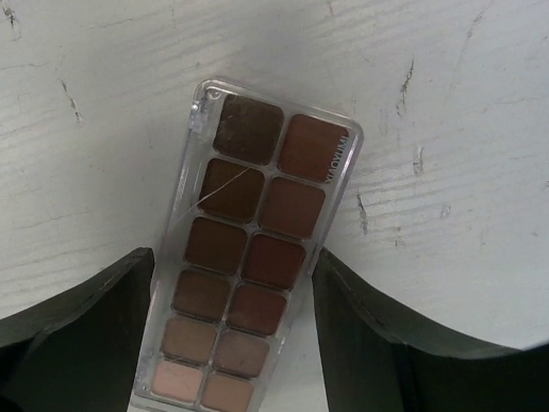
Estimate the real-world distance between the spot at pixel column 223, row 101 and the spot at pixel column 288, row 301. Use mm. approximately 75mm
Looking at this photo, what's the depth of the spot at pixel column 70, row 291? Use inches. approximately 3.9in
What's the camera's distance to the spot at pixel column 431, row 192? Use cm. approximately 14.3cm
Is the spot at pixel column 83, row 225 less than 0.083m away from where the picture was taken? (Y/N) N
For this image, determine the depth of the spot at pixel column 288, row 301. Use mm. approximately 155mm
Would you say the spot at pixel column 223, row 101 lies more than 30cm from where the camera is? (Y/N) N
